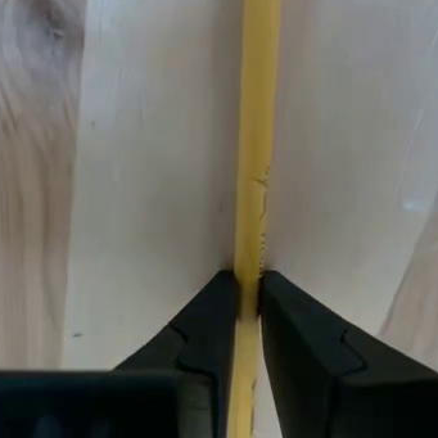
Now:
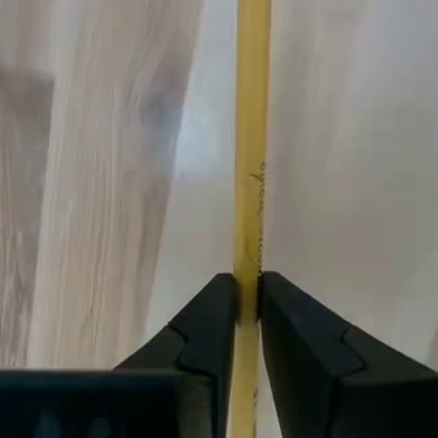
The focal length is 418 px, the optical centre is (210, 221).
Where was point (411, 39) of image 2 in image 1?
out of view
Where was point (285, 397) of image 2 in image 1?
on the gripper
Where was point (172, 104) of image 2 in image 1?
[67, 6]
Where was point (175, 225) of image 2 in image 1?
[91, 191]
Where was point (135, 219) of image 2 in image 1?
[29, 186]
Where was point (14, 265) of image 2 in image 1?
out of view
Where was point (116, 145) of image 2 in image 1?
out of view
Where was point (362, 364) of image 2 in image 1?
on the gripper
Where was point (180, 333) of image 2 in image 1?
on the gripper
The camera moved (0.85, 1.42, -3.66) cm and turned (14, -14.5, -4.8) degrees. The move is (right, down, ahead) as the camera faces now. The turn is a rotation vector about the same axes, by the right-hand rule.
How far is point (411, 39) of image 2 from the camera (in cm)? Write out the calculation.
Match in image 1: out of view, so can't triangulate
Estimated depth: about 10.9 cm
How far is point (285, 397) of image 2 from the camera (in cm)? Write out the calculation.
Match in image 1: it moves with the camera, so can't triangulate
Estimated depth: about 8.0 cm
